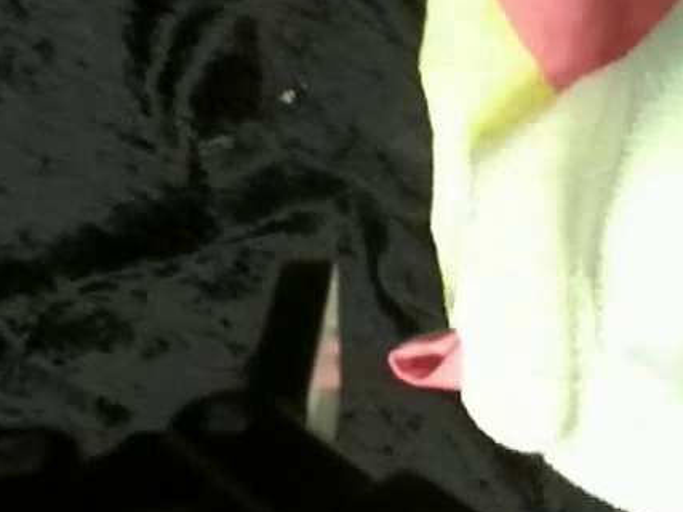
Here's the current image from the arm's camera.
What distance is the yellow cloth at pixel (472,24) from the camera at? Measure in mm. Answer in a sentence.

Relative to the camera, the yellow cloth at pixel (472,24) sits at a depth of 307 mm.

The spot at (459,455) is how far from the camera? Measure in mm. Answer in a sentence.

The camera is separated from the spot at (459,455) by 447 mm.

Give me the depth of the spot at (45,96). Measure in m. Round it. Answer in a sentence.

The camera is separated from the spot at (45,96) by 0.38 m.

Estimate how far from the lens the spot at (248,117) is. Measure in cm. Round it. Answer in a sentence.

Along the camera's viewing axis, the spot at (248,117) is 38 cm out.

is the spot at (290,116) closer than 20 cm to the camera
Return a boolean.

false

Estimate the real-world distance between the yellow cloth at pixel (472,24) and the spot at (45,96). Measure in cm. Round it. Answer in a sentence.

Taking depth into account, the yellow cloth at pixel (472,24) and the spot at (45,96) are 15 cm apart.

